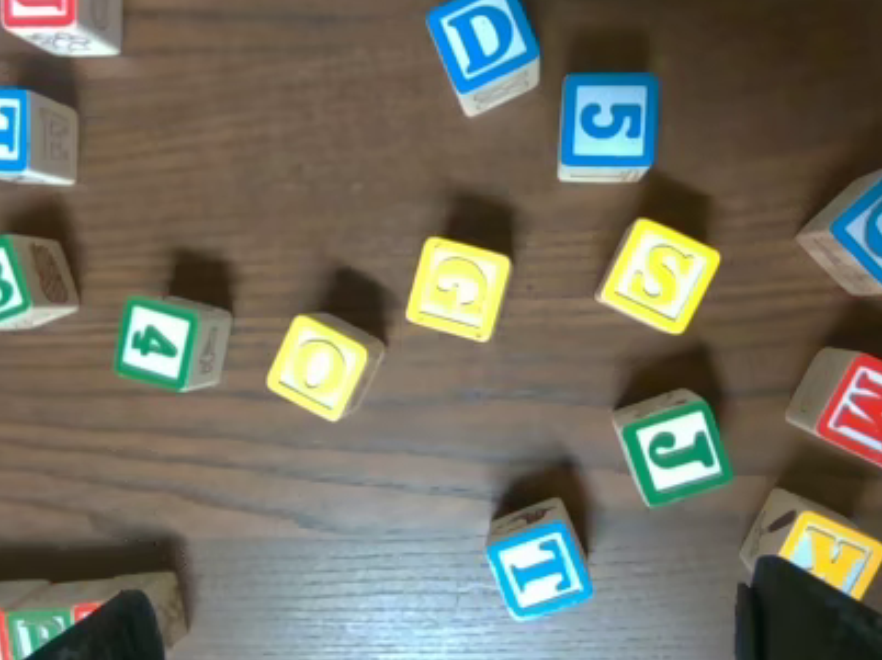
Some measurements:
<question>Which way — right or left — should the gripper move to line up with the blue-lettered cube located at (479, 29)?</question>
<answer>right</answer>
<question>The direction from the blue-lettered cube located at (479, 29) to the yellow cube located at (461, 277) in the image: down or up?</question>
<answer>down</answer>
